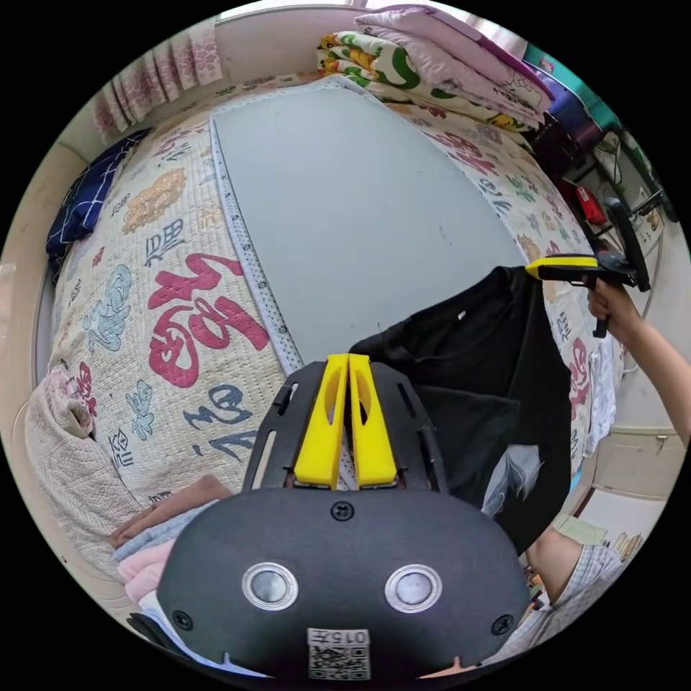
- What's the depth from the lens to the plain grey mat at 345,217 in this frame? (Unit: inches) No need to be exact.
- It's 13 in away.
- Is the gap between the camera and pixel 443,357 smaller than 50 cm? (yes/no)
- Yes.
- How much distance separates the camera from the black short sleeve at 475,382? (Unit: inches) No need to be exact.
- 13 in from the camera.
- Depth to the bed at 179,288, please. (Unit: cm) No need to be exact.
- I'd estimate 30 cm.
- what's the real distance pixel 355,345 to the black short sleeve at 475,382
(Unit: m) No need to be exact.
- The distance is about 0.24 m.
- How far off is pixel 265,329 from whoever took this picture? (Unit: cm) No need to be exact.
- 33 cm, roughly.
